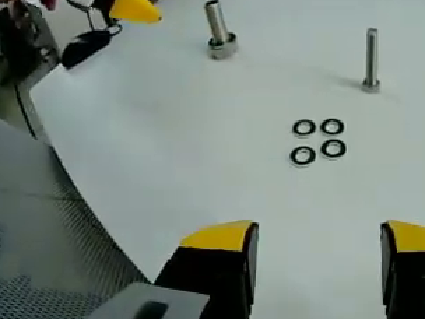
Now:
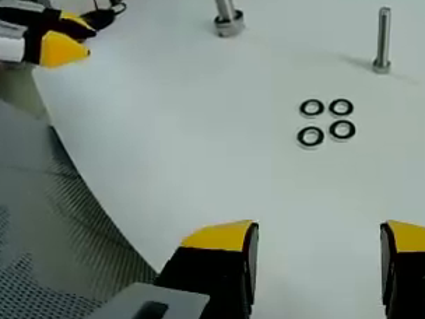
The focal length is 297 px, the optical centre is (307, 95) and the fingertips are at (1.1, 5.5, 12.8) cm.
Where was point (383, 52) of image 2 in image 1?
[372, 72]
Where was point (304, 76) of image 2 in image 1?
[295, 96]
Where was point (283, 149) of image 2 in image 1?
[275, 167]
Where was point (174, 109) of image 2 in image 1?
[169, 130]
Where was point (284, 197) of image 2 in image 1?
[278, 213]
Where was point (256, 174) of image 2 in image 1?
[250, 191]
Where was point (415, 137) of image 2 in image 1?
[405, 153]
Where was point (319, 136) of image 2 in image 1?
[310, 155]
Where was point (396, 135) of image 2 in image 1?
[386, 151]
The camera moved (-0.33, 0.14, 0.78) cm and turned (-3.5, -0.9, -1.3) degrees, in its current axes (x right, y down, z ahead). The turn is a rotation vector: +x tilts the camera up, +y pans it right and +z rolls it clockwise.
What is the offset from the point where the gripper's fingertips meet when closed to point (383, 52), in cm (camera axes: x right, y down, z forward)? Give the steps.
Match in image 1: (372, 72)
Lens distortion: small
Corrected for the turn = (372, 72) rotated by (3.5, 0.9, 1.3) degrees = (378, 55)
Parallax in x = 378 - 383 = -5 px, too small to triangulate
Depth by eye ≈ 24.8 cm
Right of the camera ≈ 6.6 cm
Down from the camera ≈ -3.7 cm
Offset = (right, down, depth) - fingertips = (6.6, -3.7, 24.8) - (1.1, 5.5, 12.8) = (5.5, -9.2, 12.0) cm
Would closing now pinch that exact spot? no
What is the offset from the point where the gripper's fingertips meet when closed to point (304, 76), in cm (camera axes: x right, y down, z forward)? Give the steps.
Match in image 1: (295, 96)
Lens distortion: small
Corrected for the turn = (295, 96) rotated by (3.5, 0.9, 1.3) degrees = (300, 78)
Parallax in x = 300 - 304 = -4 px, too small to triangulate
Depth by eye ≈ 26.7 cm
Right of the camera = (x - centre x) · depth / focal length = (304 - 307) · 26.7 / 297 = -0.3 cm
Down from the camera = (y - centre y) · depth / focal length = (76 - 95) · 26.7 / 297 = -1.7 cm
Offset = (right, down, depth) - fingertips = (-0.3, -1.7, 26.7) - (1.1, 5.5, 12.8) = (-1.4, -7.2, 13.9) cm
Would closing now pinch that exact spot? no
